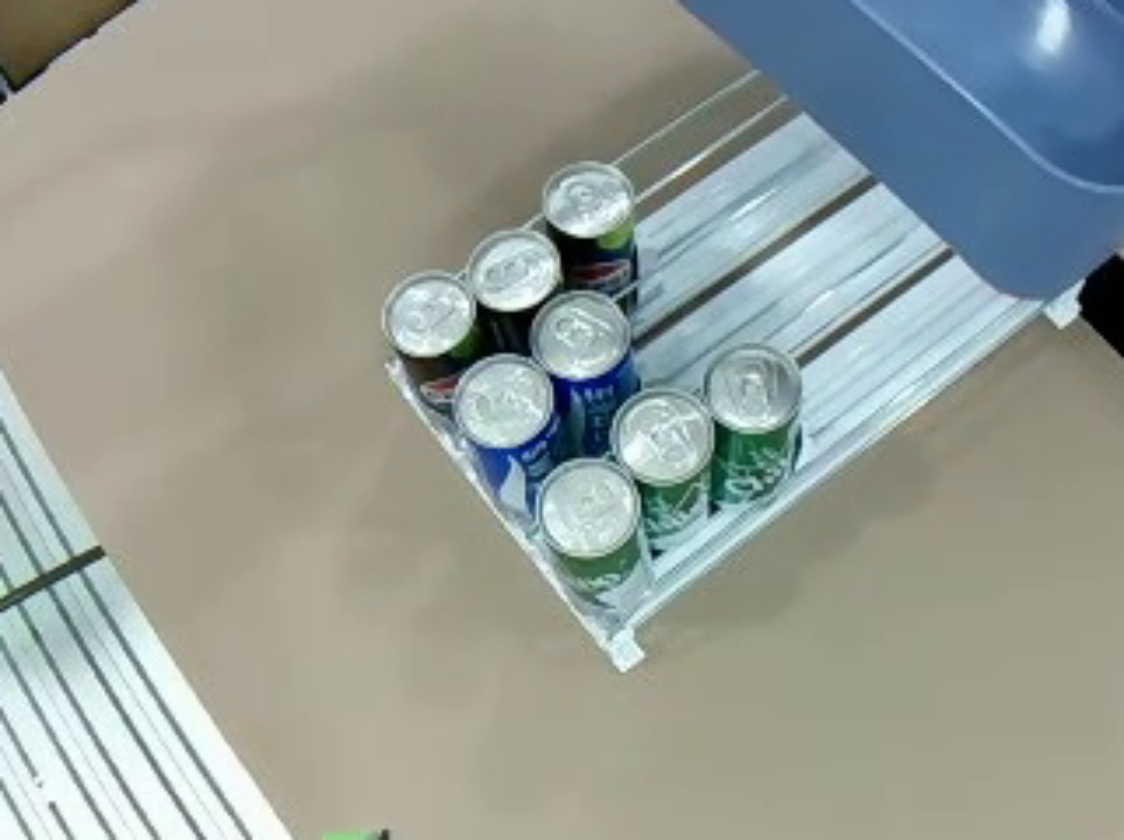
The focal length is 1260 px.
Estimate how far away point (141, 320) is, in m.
0.810
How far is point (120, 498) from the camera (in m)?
0.770
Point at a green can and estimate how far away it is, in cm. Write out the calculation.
Position in the image: (590, 505)
Endpoints: (540, 532), (642, 532)
Size in the image = 642 − 540 = 102 px
Real size ≈ 5.0 cm
Depth = focal length × real size ÷ size in the image = 1260 × 5.0 ÷ 102 = 61.8 cm
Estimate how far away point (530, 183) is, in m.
0.837
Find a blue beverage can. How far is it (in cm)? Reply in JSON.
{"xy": [502, 400], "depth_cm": 63.2}
